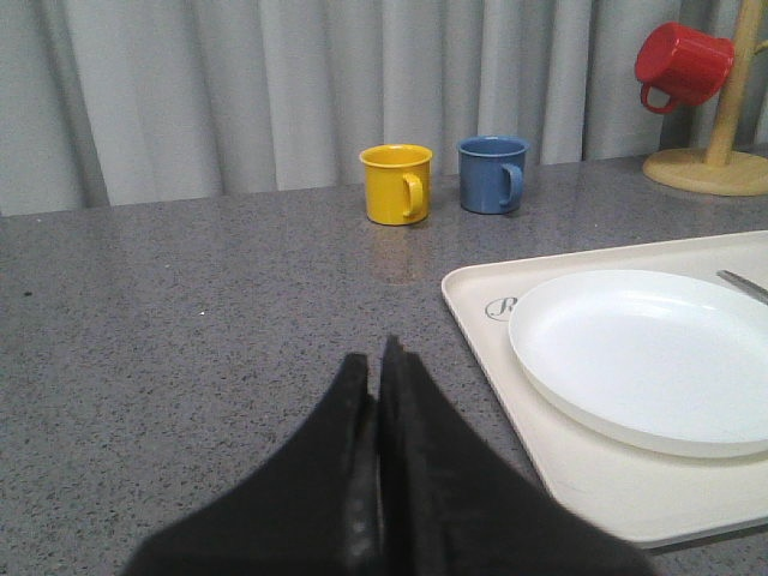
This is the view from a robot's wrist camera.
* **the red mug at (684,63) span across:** 0.092 m
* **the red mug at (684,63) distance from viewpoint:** 0.617 m
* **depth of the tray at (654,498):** 0.290 m
